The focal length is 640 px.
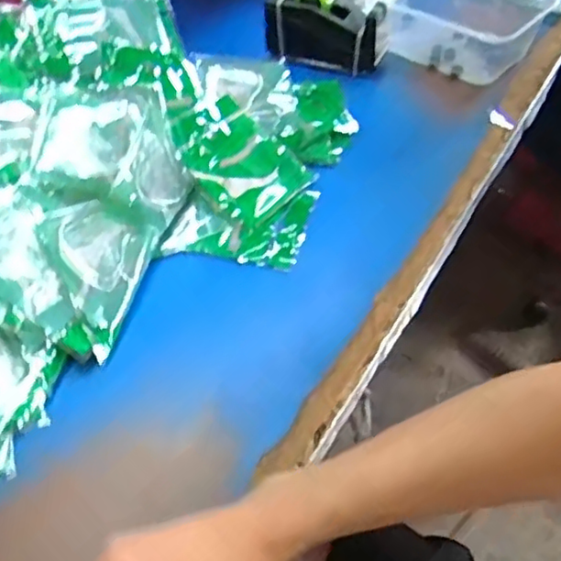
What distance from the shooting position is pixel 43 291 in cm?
51.7

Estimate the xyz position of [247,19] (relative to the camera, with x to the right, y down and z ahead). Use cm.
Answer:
(-4.9, -39.6, 97.2)

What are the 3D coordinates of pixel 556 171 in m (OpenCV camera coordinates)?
(0.514, -0.202, 1.170)

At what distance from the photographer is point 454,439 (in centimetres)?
36.7

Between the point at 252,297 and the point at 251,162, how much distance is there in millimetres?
165

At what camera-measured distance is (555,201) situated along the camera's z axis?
1245mm

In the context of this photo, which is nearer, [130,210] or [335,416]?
[335,416]

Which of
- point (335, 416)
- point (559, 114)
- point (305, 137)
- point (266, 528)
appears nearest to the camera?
point (266, 528)

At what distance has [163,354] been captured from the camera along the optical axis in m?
0.536

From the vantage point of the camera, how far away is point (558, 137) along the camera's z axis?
1118mm

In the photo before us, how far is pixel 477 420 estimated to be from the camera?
0.369 m

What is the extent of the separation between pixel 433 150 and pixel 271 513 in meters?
0.491

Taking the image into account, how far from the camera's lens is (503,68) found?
0.814m

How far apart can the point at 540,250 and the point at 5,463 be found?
1.237 metres

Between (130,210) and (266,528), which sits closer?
(266,528)

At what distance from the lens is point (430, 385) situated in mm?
1387

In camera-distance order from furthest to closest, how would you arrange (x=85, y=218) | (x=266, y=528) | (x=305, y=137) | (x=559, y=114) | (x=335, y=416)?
(x=559, y=114)
(x=305, y=137)
(x=85, y=218)
(x=335, y=416)
(x=266, y=528)

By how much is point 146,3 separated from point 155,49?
0.068 metres

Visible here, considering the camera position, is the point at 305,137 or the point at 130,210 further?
the point at 305,137

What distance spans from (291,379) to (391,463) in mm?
156

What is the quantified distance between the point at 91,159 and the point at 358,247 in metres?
0.261

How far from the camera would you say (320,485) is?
1.186 ft

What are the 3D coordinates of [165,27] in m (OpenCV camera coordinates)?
(-0.129, -0.284, 0.718)
